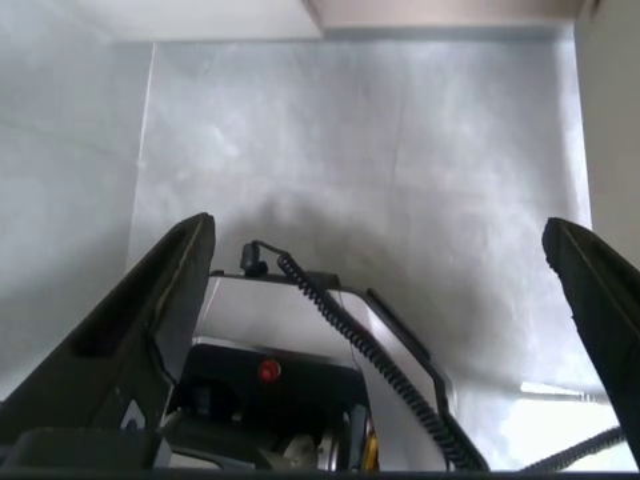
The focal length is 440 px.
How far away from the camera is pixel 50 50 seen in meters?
0.729

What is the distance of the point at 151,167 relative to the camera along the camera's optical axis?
92.7cm

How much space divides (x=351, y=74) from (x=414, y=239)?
1.060 ft

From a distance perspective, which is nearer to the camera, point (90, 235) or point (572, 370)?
point (572, 370)

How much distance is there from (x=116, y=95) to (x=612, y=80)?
2.700 ft

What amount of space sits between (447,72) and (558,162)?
0.781 ft

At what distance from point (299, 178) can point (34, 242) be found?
454mm

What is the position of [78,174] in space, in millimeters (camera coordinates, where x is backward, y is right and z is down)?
(-809, -429, -118)

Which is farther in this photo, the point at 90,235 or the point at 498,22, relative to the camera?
the point at 90,235

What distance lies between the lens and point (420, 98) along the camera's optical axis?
2.452 feet

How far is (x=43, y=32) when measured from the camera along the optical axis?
715 millimetres

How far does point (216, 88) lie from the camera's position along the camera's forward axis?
88.5 centimetres

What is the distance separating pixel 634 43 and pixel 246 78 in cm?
66.5

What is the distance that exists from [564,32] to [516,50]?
0.243 ft

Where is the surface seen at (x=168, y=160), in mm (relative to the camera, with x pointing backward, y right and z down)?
(-915, -306, -163)

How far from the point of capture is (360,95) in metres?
0.784

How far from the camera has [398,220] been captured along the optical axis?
2.465ft

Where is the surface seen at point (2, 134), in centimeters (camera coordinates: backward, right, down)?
(-68.3, -47.2, -15.9)

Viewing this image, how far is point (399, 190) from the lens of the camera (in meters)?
0.753

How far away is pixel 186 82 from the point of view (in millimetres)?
908

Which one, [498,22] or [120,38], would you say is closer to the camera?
[498,22]
